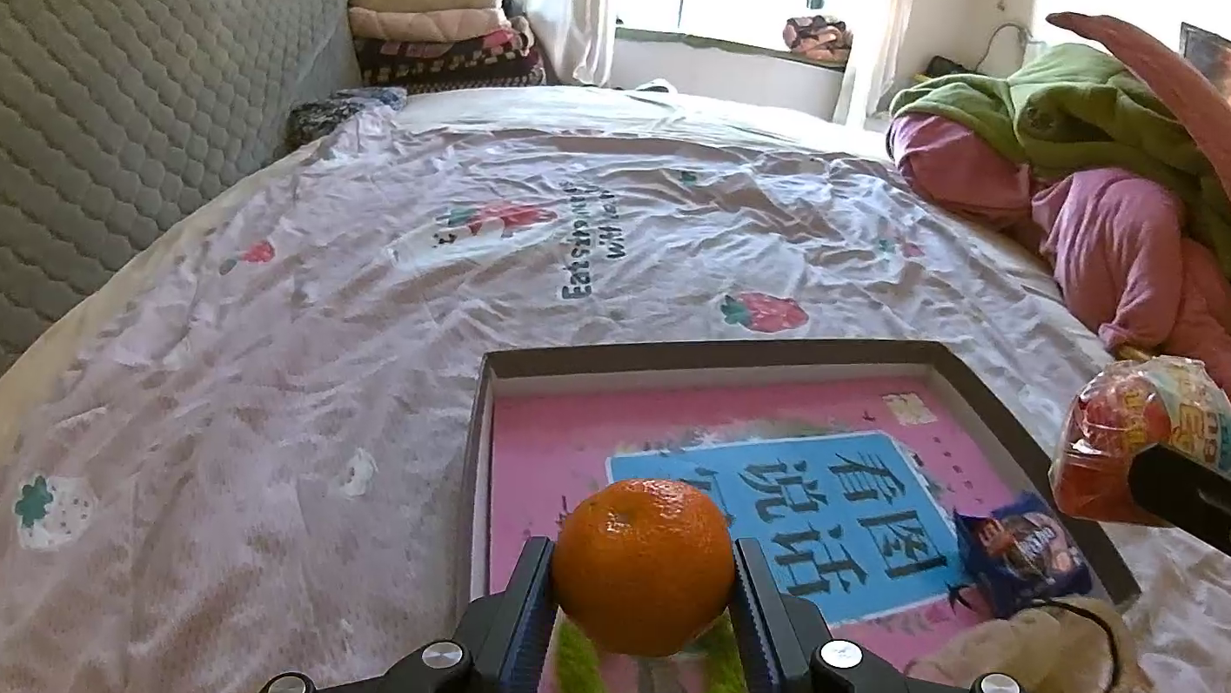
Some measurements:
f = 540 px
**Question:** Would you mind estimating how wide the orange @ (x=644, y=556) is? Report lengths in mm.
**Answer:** 38 mm.

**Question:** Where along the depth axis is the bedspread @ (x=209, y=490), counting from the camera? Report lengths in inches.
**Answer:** 8 in.

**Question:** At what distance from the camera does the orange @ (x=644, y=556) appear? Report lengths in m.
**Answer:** 0.10 m.

